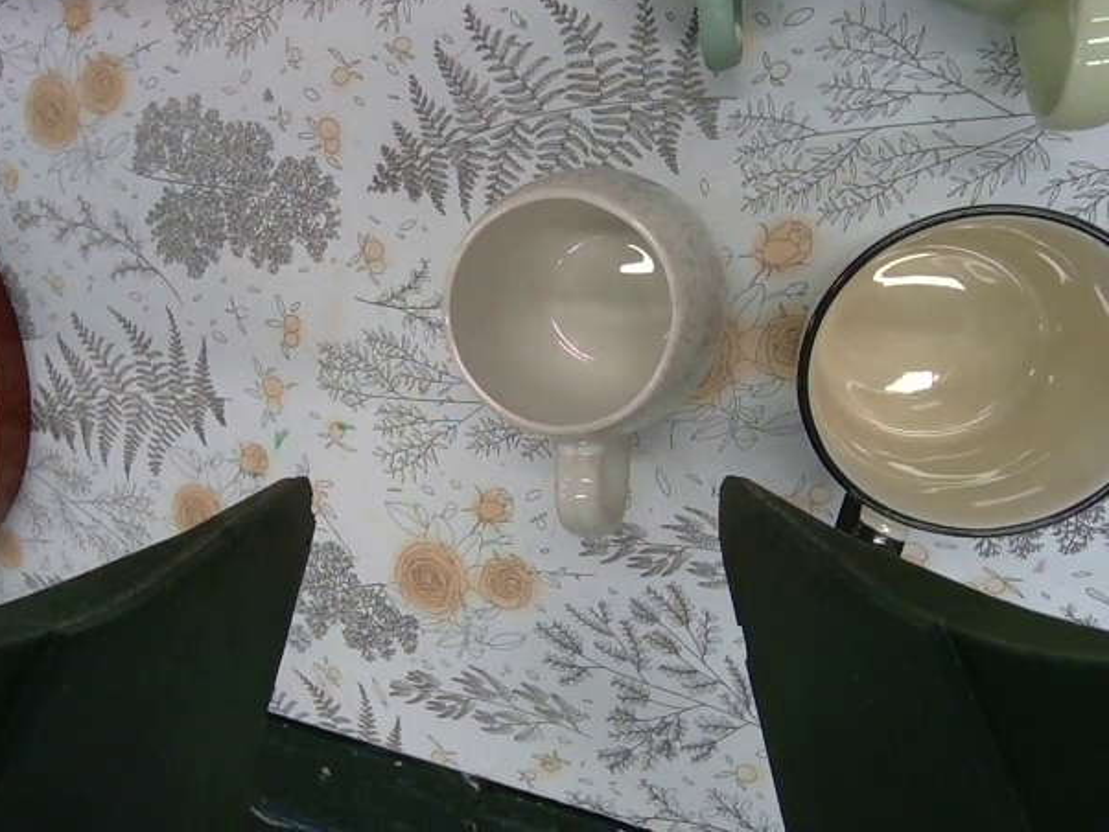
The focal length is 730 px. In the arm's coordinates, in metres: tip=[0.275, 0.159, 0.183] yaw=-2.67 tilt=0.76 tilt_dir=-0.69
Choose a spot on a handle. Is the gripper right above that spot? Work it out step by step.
Handle: pixel (590, 468)
Going straight down, the gripper lands at: (611, 414)
Gap right in the picture ≈ -0.010 m
Gap up in the picture ≈ -0.021 m
Picture right, in the arm's axes = (cos(yaw), sin(yaw)) = (cos(-2.67), sin(-2.67)) = (-0.891, -0.454)
Picture up, in the arm's axes = (-sin(yaw), cos(yaw)) = (0.454, -0.891)
Move = gap right * picture right + gap up * picture up = -0.010 * (-0.891, -0.454) + (-0.021) * (0.454, -0.891) = (-0.001, 0.023) m
Goal = tip + move = (0.275, 0.159) + (-0.001, 0.023) = (0.274, 0.182) m
Distance to move = sqrt((-0.001)^2 + 0.023^2) = 0.023 m
Lined up (within 0.02 m)? 0.023 >= 0.02, so no
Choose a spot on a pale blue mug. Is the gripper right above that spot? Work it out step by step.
Pale blue mug: pixel (723, 23)
Going straight down, the gripper lands at: (611, 414)
Gap right in the picture ≈ 0.025 m
Gap up in the picture ≈ 0.121 m
Picture right, in the arm's axes = (cos(yaw), sin(yaw)) = (cos(-2.67), sin(-2.67)) = (-0.891, -0.454)
Picture up, in the arm's axes = (-sin(yaw), cos(yaw)) = (0.454, -0.891)
Move = gap right * picture right + gap up * picture up = 0.025 * (-0.891, -0.454) + 0.121 * (0.454, -0.891) = (0.033, -0.119) m
Goal = tip + move = (0.275, 0.159) + (0.033, -0.119) = (0.308, 0.040) m
Distance to move = sqrt(0.033^2 + (-0.119)^2) = 0.123 m
Lined up (within 0.02 m)? 0.123 >= 0.02, so no
